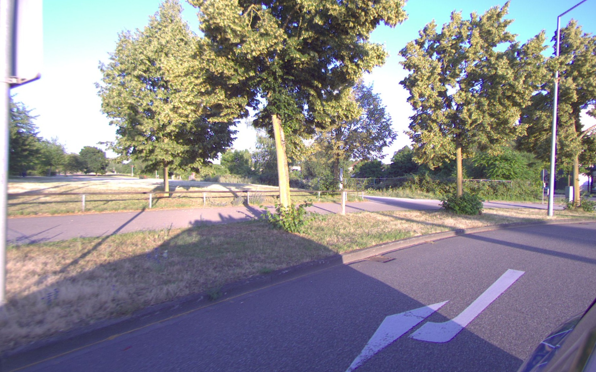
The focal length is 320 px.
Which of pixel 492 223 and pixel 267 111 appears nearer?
pixel 267 111

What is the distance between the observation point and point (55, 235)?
7026 mm

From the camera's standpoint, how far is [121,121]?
12694 millimetres

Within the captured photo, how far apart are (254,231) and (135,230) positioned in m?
2.86

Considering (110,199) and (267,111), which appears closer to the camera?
(267,111)

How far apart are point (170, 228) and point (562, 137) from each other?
64.9 feet

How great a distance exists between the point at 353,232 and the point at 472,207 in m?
8.26

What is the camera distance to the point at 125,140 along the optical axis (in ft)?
40.3

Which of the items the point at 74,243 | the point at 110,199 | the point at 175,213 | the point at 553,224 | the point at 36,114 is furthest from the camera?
the point at 36,114

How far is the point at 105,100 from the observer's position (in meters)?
12.8

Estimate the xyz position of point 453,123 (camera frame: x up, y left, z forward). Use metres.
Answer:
(3.00, -7.67, 16.16)

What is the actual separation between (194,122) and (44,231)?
6.77 metres

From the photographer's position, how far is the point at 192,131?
13923 mm

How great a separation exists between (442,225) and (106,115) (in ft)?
45.1

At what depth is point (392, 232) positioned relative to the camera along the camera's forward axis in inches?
349

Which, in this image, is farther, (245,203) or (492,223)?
(245,203)

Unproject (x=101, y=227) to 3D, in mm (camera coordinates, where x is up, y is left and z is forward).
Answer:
(-1026, 5097, 8297)

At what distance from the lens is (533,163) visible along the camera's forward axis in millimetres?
35562

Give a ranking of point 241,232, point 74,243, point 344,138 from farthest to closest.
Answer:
point 344,138
point 241,232
point 74,243

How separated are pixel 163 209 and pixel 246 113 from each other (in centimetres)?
486

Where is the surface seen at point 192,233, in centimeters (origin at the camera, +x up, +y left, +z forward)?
(-113, 263, 800)

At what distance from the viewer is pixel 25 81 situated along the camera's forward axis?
327cm

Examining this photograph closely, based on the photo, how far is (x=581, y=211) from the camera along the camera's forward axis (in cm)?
1795
